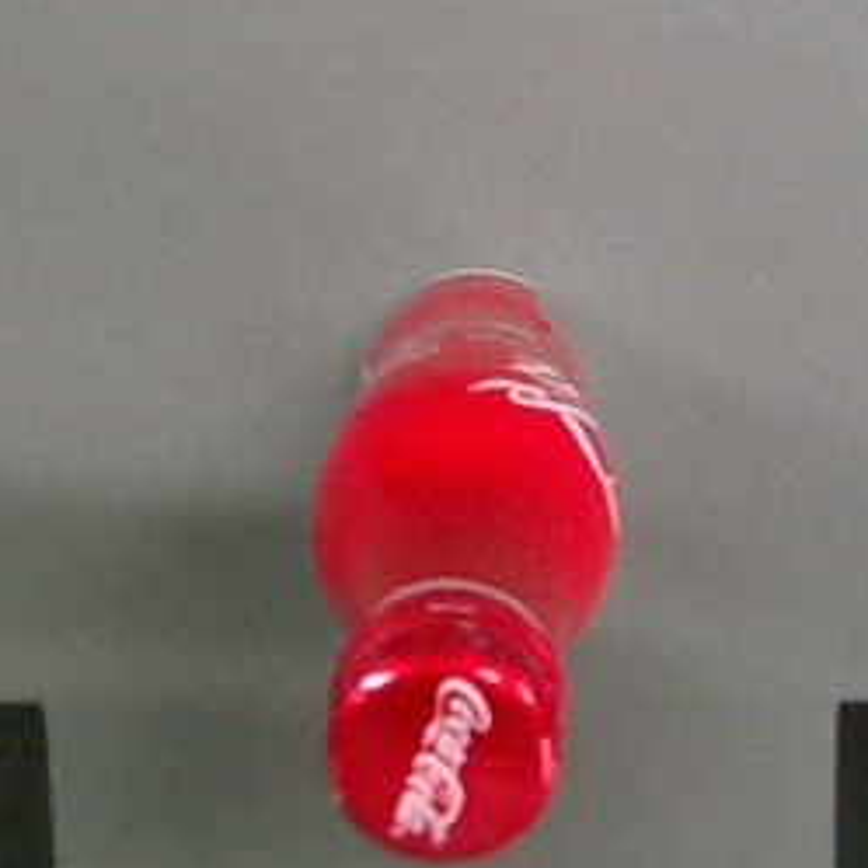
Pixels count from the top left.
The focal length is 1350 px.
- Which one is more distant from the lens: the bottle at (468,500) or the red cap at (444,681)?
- The more distant is the bottle.
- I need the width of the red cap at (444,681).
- Around 25 millimetres, I'd say.
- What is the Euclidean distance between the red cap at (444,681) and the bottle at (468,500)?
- I'd say 48 millimetres.
